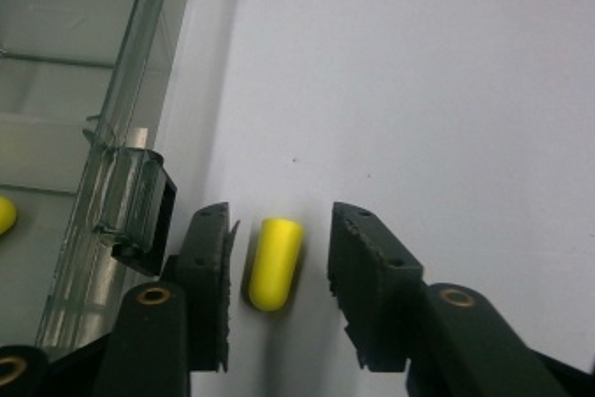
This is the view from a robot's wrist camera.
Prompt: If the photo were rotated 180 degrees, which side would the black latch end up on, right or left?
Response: right

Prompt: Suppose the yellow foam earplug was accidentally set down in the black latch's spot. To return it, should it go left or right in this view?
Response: right

